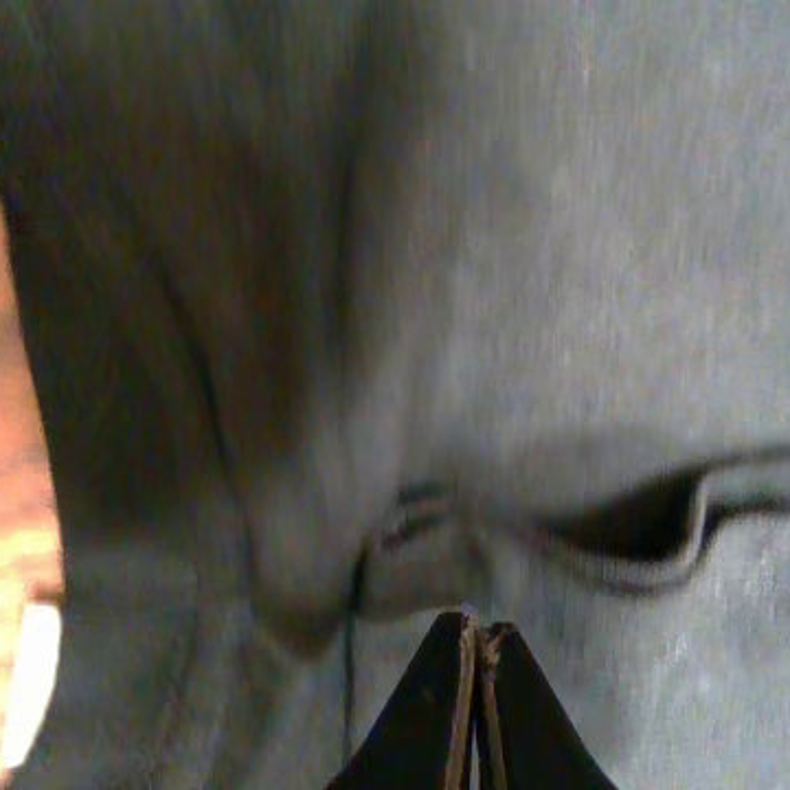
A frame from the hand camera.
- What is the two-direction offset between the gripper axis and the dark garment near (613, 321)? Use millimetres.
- It's 20 millimetres to the right and 36 millimetres up.
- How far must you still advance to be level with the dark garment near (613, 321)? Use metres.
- Estimated 0.027 metres.
